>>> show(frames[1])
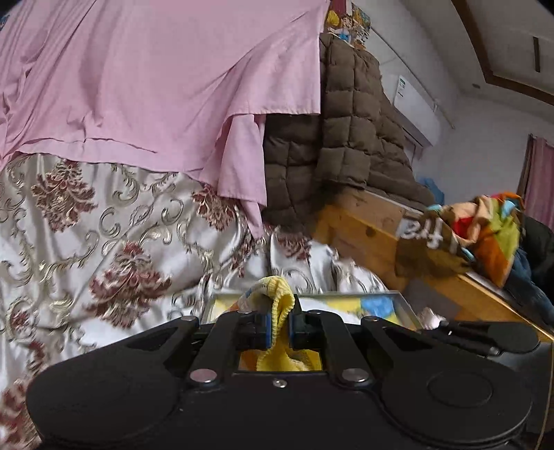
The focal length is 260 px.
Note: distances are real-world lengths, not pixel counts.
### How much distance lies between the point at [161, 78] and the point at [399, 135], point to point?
The vector from the point at [161, 78] to the point at [399, 135] has a length of 85.3 cm.

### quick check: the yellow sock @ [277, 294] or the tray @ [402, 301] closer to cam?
Between the yellow sock @ [277, 294] and the tray @ [402, 301], the one that comes first in depth is the yellow sock.

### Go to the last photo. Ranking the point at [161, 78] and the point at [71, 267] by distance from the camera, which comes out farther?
Of the point at [161, 78] and the point at [71, 267], the camera is farther from the point at [161, 78].

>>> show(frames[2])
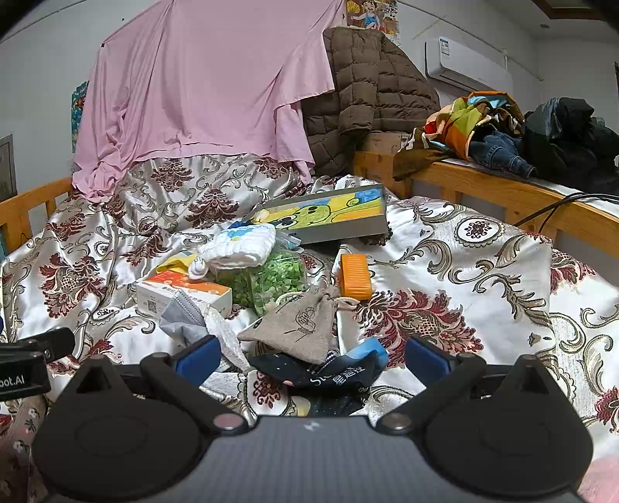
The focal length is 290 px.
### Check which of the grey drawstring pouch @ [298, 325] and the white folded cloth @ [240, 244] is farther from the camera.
Of the grey drawstring pouch @ [298, 325] and the white folded cloth @ [240, 244], the more remote from the camera is the white folded cloth.

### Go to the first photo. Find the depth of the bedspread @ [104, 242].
The depth of the bedspread @ [104, 242] is 38.5 cm.

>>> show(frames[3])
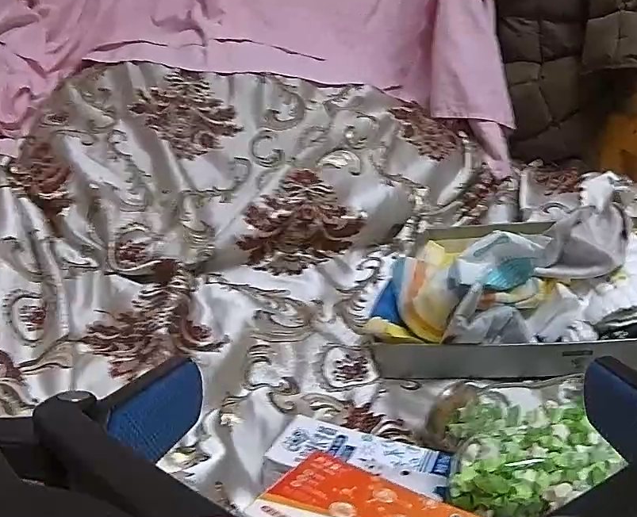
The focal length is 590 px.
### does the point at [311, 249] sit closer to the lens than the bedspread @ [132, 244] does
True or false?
False

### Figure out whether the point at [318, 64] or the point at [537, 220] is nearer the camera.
In this photo, of the point at [537, 220] and the point at [318, 64], the one closer to the camera is the point at [537, 220].

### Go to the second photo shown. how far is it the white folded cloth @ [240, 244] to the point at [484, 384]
The distance separating the white folded cloth @ [240, 244] and the point at [484, 384] is roughly 35.9 cm.

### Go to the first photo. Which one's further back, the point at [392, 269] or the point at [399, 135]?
Of the point at [392, 269] and the point at [399, 135], the one farther from the camera is the point at [399, 135].

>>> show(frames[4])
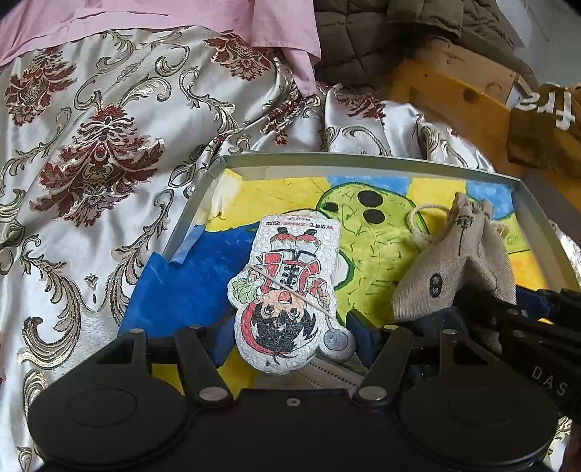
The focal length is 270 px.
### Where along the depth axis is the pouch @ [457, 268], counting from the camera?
From where the picture was taken, the pouch @ [457, 268] is about 14.9 cm away.

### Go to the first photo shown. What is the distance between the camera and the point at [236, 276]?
From where the picture was taken, the point at [236, 276] is about 56.4 cm away.

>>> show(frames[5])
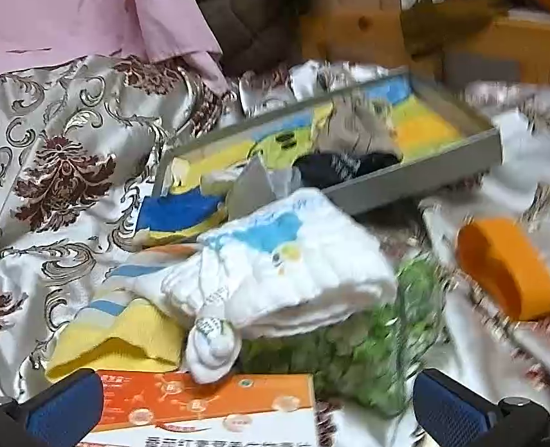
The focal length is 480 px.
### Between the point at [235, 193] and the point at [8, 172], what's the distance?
Going straight from the point at [235, 193] to the point at [8, 172] covers 37.2 cm.

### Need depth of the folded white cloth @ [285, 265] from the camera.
The folded white cloth @ [285, 265] has a depth from the camera of 26.0 cm.

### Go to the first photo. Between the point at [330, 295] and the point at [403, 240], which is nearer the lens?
Checking the point at [403, 240] against the point at [330, 295], the one with less depth is the point at [330, 295].

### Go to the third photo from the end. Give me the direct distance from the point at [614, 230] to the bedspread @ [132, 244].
The segment joining the point at [614, 230] and the bedspread @ [132, 244] has a length of 47.5 cm.

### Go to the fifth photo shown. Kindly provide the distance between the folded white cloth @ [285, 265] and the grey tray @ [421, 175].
The folded white cloth @ [285, 265] and the grey tray @ [421, 175] sit about 20.8 cm from each other.

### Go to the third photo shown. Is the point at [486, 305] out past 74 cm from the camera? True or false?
False

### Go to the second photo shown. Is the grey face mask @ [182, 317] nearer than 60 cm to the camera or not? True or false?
True

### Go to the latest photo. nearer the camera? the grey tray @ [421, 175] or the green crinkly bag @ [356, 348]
Checking the grey tray @ [421, 175] against the green crinkly bag @ [356, 348], the one with less depth is the green crinkly bag.

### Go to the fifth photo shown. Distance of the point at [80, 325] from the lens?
Judging by eye, the point at [80, 325] is 30.2 cm from the camera.

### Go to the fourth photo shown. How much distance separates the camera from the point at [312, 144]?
The point at [312, 144] has a depth from the camera of 40.1 cm.

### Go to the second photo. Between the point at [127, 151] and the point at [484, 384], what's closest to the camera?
Checking the point at [127, 151] against the point at [484, 384], the one with less depth is the point at [484, 384].

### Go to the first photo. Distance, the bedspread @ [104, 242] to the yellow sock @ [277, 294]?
The Euclidean distance from the bedspread @ [104, 242] to the yellow sock @ [277, 294] measures 39.8 cm.

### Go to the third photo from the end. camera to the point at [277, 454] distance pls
The estimated depth of the point at [277, 454] from the camera is 35.4 cm.

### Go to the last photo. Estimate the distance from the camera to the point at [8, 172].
From where the picture was taken, the point at [8, 172] is about 59.1 cm away.

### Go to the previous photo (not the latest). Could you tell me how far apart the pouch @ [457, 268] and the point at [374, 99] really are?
Taking depth into account, the pouch @ [457, 268] and the point at [374, 99] are 36.5 cm apart.

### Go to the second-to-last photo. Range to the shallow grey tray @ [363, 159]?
The shallow grey tray @ [363, 159] sits 26.0 cm from the camera.

